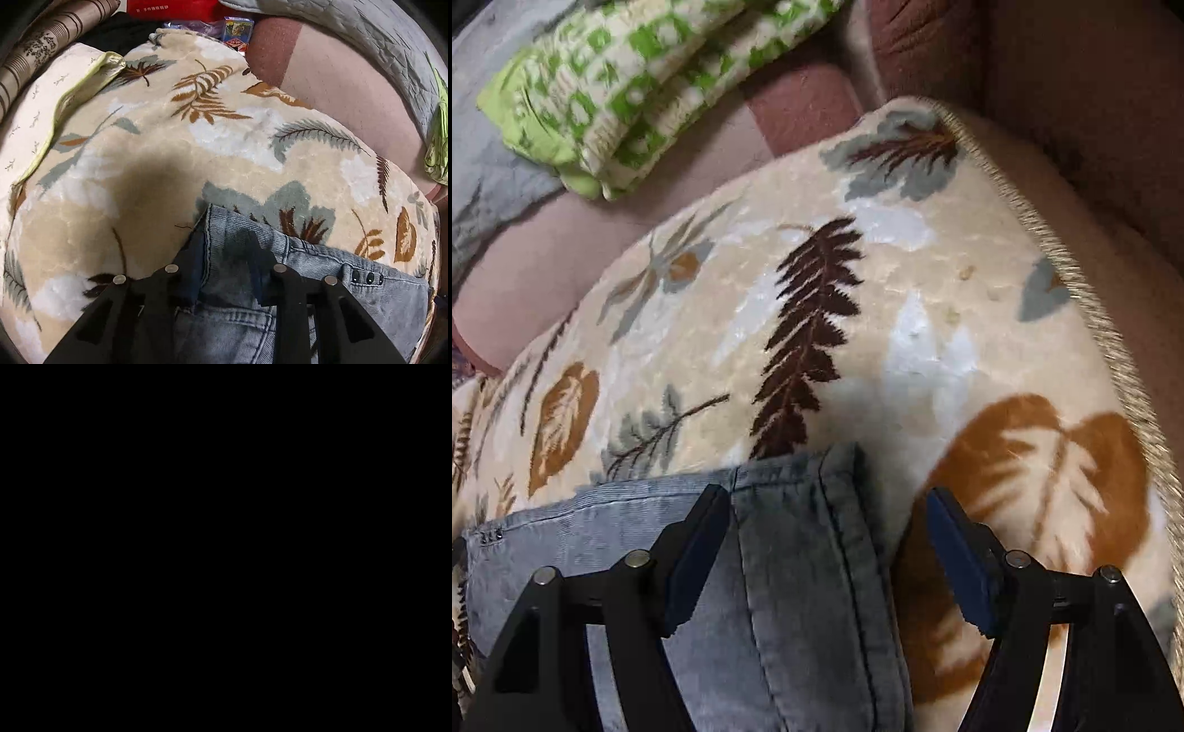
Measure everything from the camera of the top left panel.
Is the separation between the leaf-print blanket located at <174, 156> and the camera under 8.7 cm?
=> No.
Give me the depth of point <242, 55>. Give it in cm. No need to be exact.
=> Roughly 26 cm from the viewpoint.
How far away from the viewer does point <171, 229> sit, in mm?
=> Around 132 mm.
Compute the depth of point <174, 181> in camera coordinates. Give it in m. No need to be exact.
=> That's 0.15 m.
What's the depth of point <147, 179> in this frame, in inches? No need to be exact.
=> 5 in, roughly.
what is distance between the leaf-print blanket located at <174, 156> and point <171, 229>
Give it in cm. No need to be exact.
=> Looks like 7 cm.
